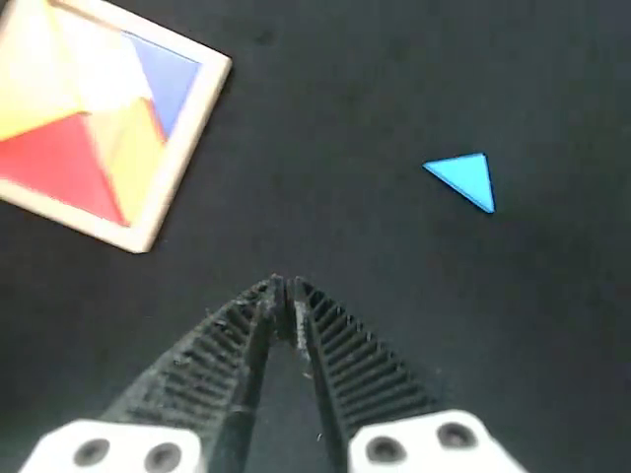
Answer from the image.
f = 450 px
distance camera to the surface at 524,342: 29.0 centimetres.
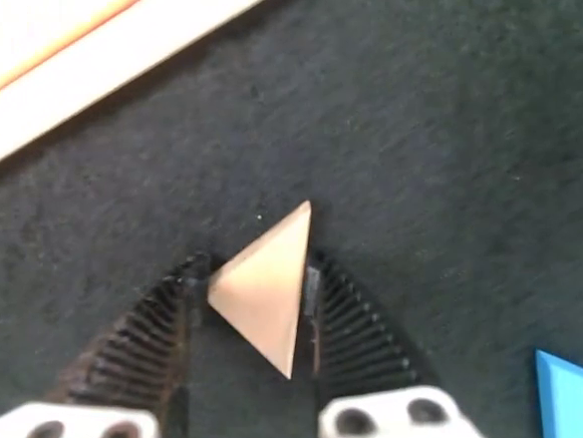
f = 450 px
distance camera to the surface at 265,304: 11.9 centimetres.
